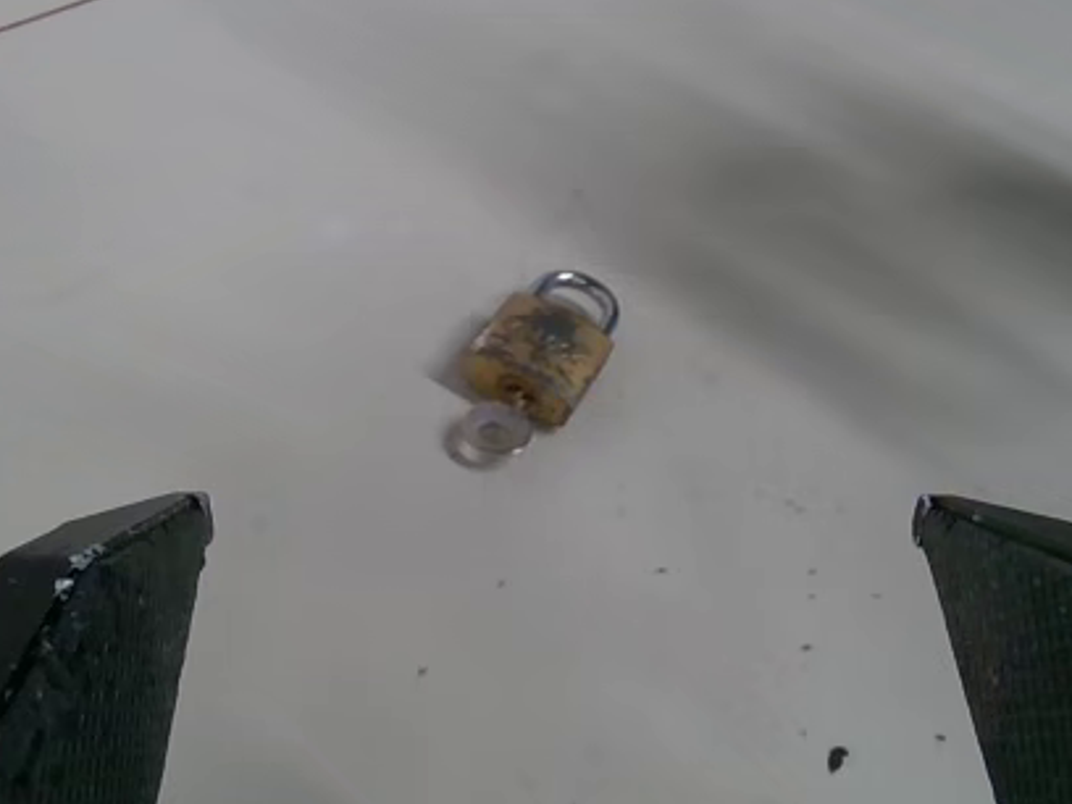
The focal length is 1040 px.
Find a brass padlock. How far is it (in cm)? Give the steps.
Pixel: (537, 356)
Edges: (497, 311), (596, 377)
Apparent span = √((596 − 497)² + (377 − 311)²) = 119 px
Real span ≈ 2.3 cm
Depth = focal length × real span ÷ apparent span = 1040 × 2.3 ÷ 119 = 20.1 cm
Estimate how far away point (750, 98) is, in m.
0.290
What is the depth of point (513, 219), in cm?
23.0
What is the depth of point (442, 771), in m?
0.143
